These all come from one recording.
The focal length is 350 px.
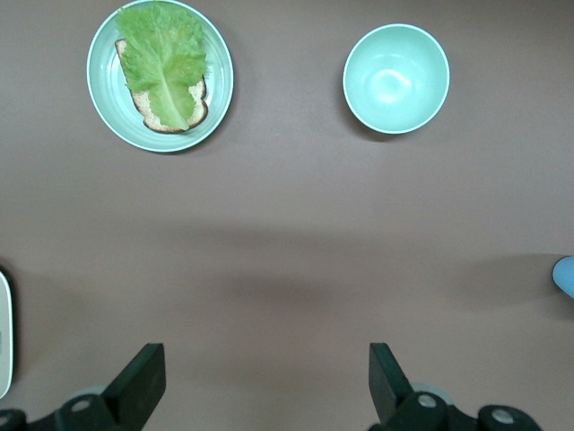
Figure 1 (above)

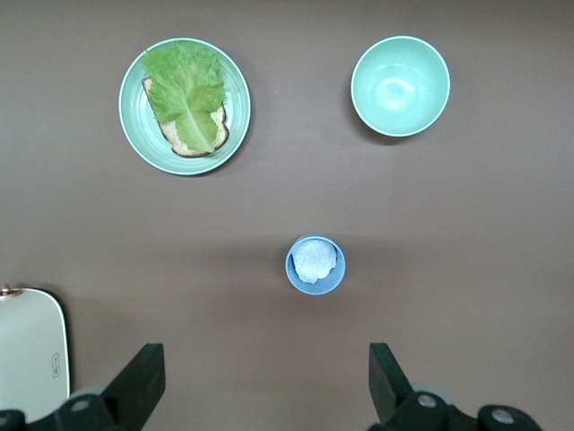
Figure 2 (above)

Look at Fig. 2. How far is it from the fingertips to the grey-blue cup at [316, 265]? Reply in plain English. roughly 0.348 meters
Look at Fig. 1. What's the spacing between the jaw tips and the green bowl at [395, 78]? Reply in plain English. The green bowl at [395, 78] is 0.436 meters away.
